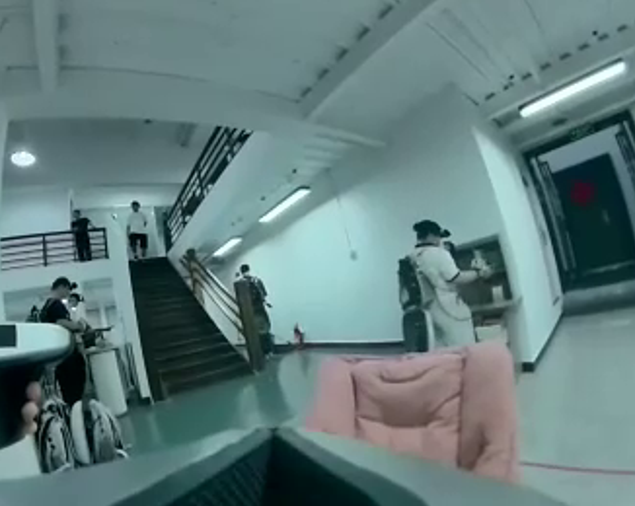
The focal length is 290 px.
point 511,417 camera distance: 0.6 metres.
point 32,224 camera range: 4.3 metres.
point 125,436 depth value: 1.8 metres.
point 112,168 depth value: 4.6 metres.
